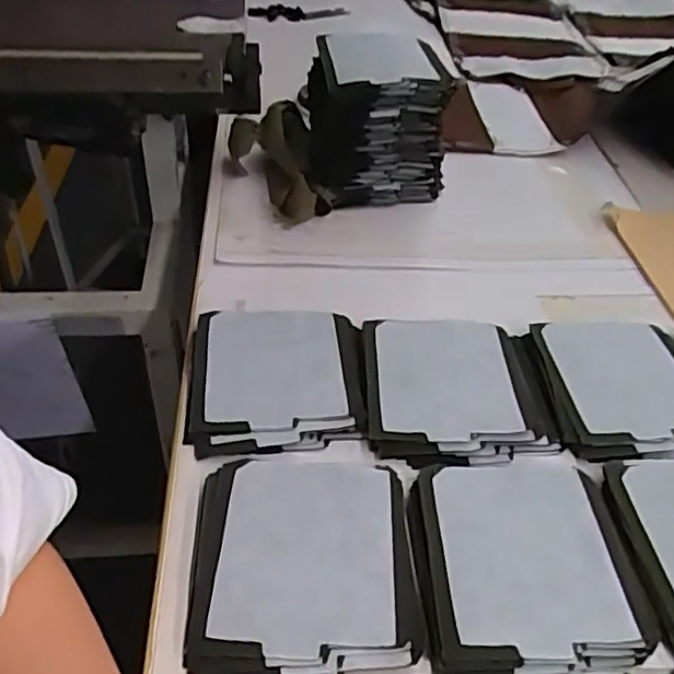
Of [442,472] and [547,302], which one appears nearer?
[442,472]

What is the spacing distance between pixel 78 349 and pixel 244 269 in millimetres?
400

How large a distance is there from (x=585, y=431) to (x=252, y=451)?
252 mm

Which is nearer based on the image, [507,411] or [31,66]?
[507,411]

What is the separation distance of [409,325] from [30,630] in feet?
1.23

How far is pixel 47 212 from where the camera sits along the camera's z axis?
1.31 metres

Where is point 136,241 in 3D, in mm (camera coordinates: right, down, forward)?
(-475, -226, 1589)

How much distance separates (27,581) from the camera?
354 mm

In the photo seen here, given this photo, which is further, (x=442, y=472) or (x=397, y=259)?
(x=397, y=259)

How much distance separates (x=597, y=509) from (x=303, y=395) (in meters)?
0.23

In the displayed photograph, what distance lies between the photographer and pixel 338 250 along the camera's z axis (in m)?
0.68

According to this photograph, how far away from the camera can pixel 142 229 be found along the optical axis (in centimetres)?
154.7

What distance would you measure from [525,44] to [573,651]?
1.03 metres

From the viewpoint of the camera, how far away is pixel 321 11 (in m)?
1.20

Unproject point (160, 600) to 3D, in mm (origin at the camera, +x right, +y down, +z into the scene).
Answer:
(-105, 156, 400)

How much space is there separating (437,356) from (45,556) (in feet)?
1.08

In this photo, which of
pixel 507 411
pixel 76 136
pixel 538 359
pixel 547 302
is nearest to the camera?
pixel 507 411

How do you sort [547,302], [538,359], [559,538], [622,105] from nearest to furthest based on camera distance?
[559,538] → [538,359] → [547,302] → [622,105]

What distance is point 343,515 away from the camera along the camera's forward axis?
448mm

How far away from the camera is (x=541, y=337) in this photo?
1.938 ft

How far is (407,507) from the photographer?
466mm

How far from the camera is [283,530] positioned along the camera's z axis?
43.8 cm

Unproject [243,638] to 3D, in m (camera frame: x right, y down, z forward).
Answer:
(-0.053, 0.170, 0.380)
